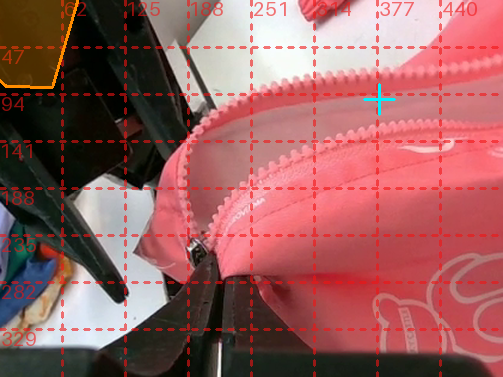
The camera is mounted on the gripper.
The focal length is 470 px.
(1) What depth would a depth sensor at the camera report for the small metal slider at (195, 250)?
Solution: 0.153m.
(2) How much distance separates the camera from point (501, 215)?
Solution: 0.145m.
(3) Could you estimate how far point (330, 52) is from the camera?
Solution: 0.455m.
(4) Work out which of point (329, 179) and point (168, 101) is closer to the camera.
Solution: Point (329, 179).
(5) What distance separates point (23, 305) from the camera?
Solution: 0.681m.
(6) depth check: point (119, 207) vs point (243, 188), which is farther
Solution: Point (119, 207).
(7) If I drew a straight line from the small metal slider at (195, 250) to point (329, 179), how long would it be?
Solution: 0.049m.
